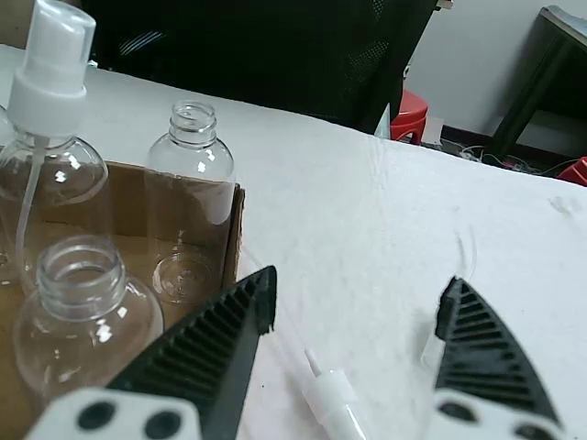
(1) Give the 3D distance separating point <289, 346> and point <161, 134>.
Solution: 223 mm
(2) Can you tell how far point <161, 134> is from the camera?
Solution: 355 mm
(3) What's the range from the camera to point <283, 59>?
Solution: 508 mm
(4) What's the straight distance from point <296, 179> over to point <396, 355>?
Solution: 166 mm
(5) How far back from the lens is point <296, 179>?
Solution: 346 mm
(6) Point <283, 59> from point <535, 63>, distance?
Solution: 1602 mm
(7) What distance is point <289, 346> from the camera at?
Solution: 227 mm
